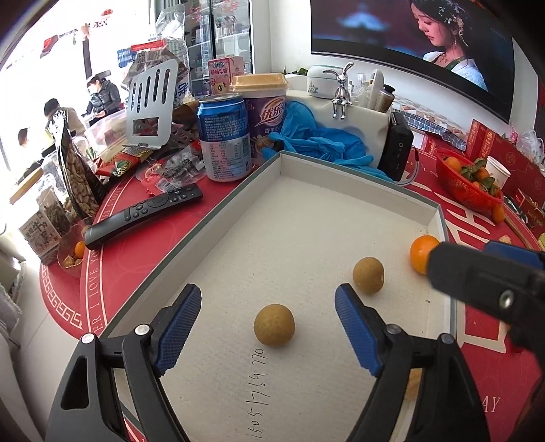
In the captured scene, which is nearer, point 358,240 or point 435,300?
point 435,300

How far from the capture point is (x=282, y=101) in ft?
0.79

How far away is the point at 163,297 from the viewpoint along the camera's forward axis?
142mm

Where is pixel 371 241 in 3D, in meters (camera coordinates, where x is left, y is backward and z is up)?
(-0.102, -0.186, -0.009)

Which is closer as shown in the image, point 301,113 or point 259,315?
point 259,315

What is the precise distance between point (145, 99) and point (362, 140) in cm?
33.3

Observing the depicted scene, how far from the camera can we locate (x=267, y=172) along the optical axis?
0.761ft

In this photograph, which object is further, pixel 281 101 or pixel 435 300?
pixel 281 101

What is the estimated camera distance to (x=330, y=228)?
0.651 ft

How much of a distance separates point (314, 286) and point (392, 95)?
0.27 m

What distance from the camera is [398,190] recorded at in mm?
194

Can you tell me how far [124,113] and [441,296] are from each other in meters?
0.56

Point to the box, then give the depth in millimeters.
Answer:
[358, 201], 227 millimeters

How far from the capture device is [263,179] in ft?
0.75

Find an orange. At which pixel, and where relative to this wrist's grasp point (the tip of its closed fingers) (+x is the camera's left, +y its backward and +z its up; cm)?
(421, 253), offset (-13.4, -1.4, 1.6)

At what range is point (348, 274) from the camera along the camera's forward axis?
161mm

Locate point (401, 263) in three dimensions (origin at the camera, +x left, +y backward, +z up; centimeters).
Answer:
(-12.6, -16.5, -2.9)

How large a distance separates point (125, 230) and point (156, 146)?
133mm

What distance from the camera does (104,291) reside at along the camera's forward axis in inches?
6.07
